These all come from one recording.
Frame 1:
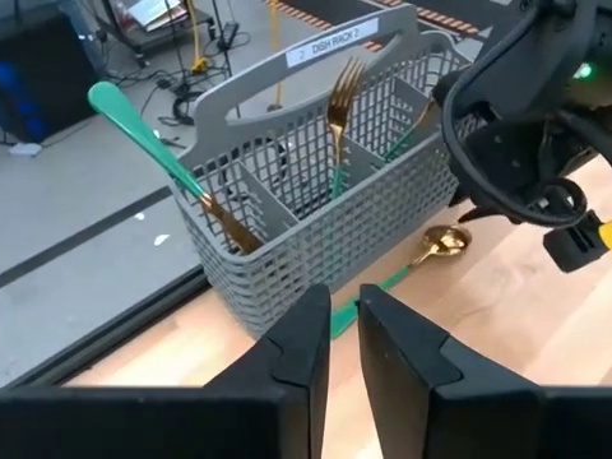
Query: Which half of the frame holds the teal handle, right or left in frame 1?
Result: left
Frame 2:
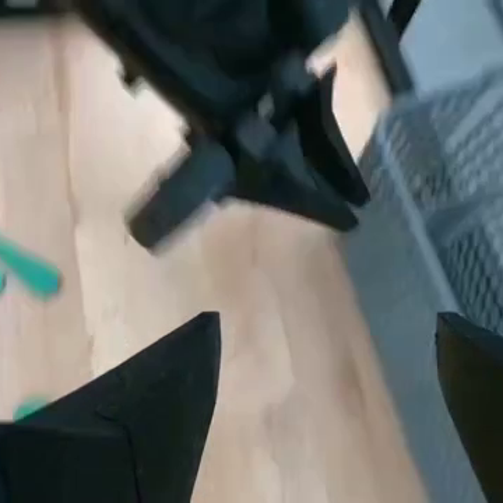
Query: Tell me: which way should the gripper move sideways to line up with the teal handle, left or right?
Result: left
